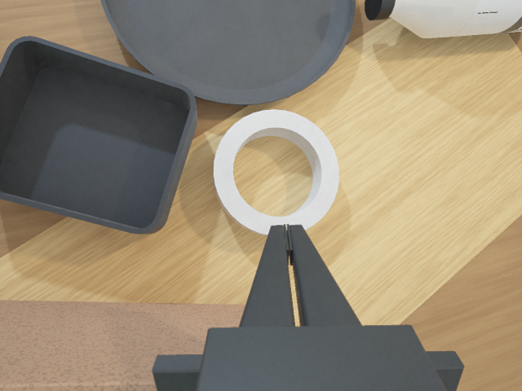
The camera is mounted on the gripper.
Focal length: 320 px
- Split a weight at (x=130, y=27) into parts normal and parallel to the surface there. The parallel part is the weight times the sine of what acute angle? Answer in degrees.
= 21
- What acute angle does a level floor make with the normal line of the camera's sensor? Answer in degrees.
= 78
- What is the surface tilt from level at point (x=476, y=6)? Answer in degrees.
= 50
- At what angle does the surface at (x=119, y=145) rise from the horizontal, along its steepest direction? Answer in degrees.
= 0
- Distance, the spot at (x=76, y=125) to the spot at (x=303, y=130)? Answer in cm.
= 18.9
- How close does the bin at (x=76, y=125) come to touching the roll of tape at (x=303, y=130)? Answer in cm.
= 2.4
